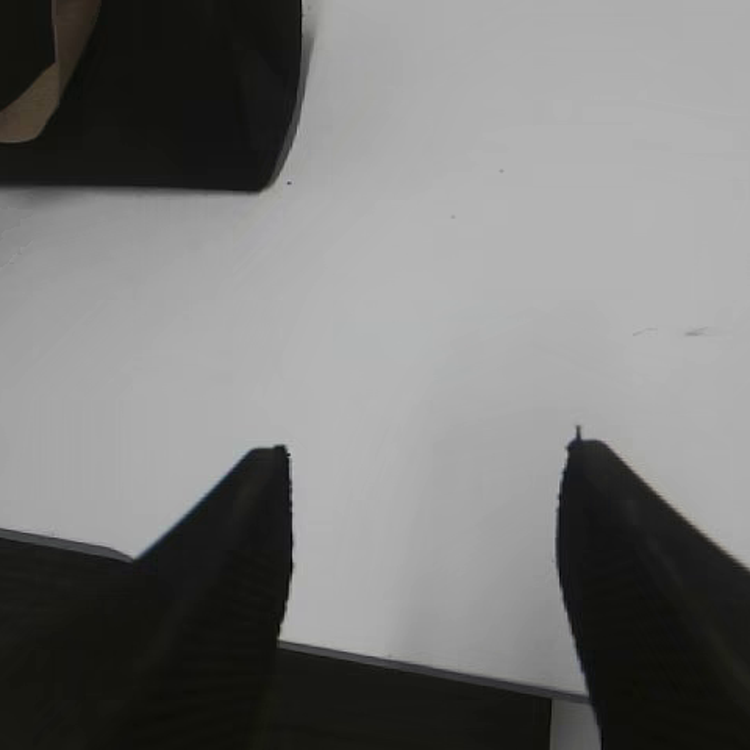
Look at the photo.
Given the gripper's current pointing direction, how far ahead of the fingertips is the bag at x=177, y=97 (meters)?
0.31
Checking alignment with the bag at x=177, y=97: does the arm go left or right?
left
